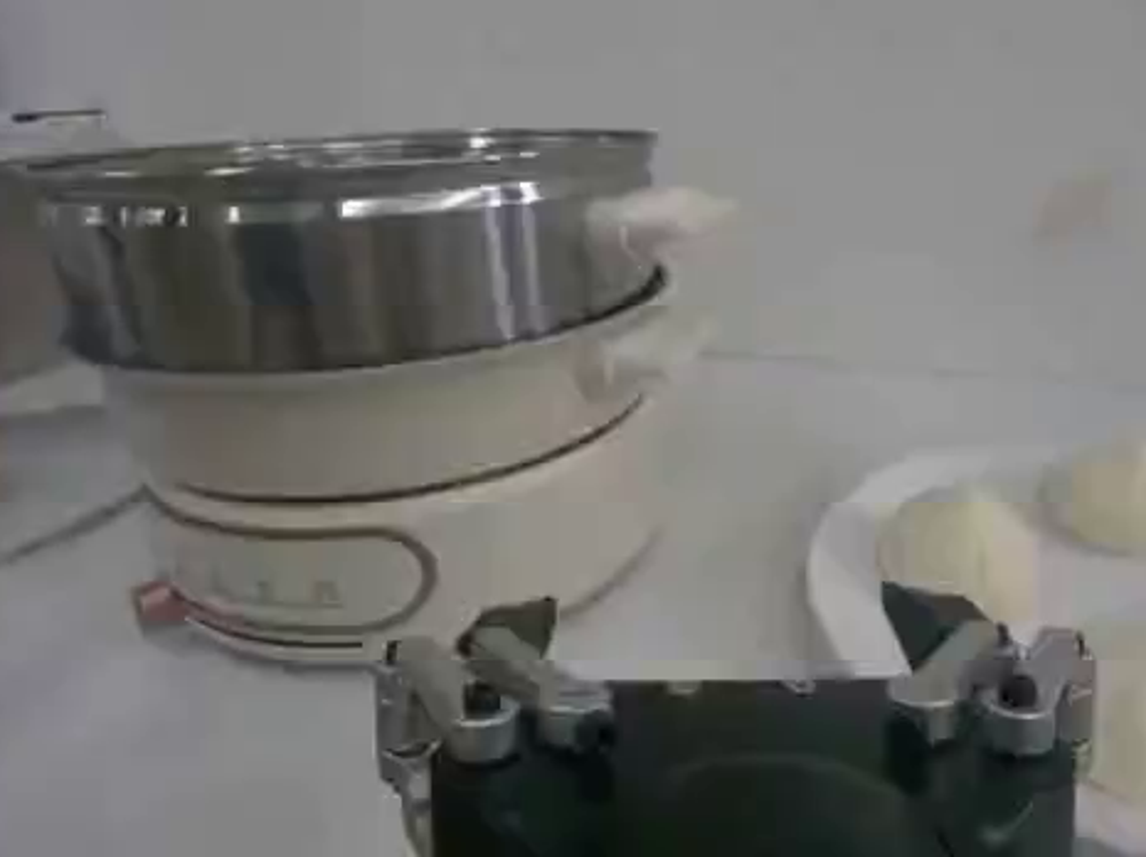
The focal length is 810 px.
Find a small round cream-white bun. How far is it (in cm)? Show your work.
Pixel: (959, 543)
Edge pixels: (893, 518), (1036, 572)
Apparent span = √((1036 − 893)² + (572 − 518)²) = 153 px
True span ≈ 7.5 cm
Depth = focal length × true span ÷ apparent span = 810 × 7.5 ÷ 153 = 39.7 cm
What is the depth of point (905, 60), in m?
0.645
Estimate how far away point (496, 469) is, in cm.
34.3
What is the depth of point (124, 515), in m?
0.560
